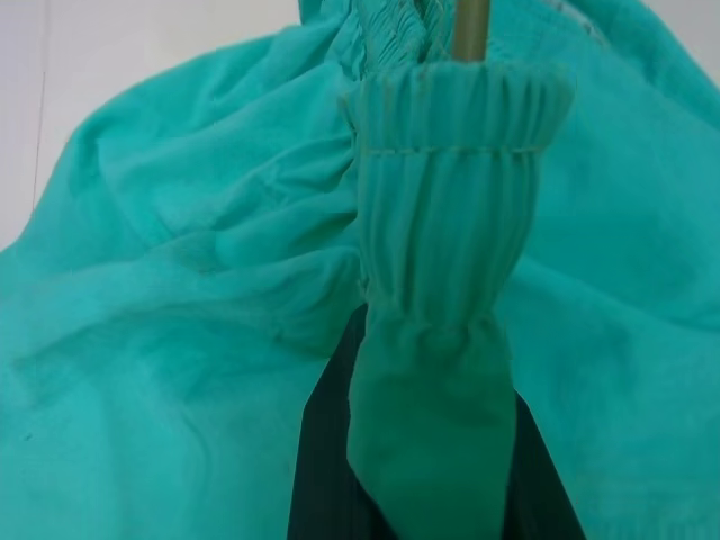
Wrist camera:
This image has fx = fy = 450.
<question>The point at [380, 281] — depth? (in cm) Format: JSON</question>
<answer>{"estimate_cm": 6.3}</answer>
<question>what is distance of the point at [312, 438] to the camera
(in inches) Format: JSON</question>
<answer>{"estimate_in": 2.4}</answer>
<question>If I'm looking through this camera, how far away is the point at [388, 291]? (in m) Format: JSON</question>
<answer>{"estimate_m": 0.063}</answer>
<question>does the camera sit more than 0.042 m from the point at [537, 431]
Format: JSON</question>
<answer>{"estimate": true}</answer>
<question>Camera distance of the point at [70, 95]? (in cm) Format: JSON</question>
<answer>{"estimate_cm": 27.4}</answer>
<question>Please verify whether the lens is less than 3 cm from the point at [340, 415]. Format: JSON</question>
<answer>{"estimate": false}</answer>
